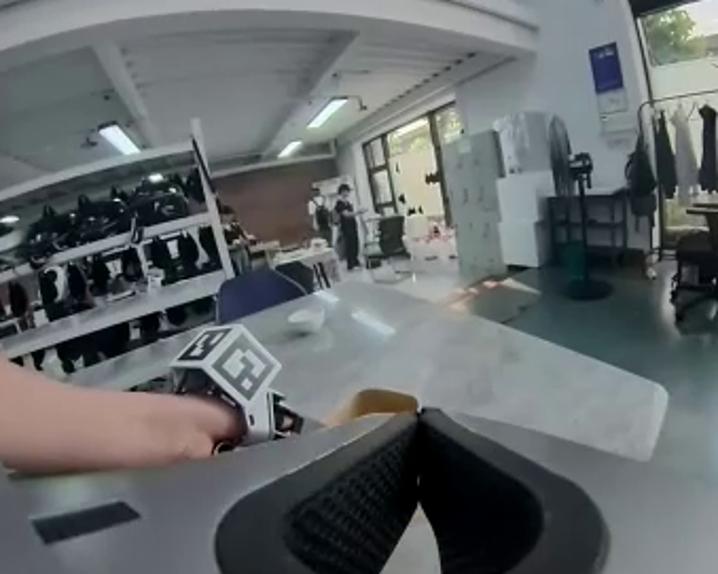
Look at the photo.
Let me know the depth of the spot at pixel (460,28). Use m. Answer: 2.09
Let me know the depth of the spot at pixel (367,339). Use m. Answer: 0.77
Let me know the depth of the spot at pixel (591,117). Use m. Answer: 2.25
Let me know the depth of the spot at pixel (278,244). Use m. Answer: 4.90
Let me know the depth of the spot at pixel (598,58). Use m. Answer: 1.97
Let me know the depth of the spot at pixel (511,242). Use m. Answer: 3.10
